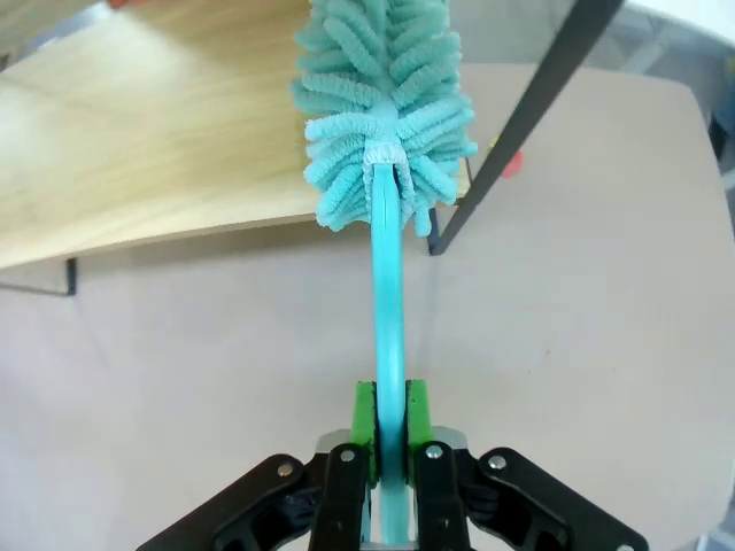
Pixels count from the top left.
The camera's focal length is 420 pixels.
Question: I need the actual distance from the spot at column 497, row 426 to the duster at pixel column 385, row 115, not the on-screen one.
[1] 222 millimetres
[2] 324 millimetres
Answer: [2] 324 millimetres

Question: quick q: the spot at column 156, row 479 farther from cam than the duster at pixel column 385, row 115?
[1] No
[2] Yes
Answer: [2] Yes

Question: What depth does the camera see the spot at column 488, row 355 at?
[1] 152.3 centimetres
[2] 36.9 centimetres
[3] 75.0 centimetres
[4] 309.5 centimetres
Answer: [2] 36.9 centimetres

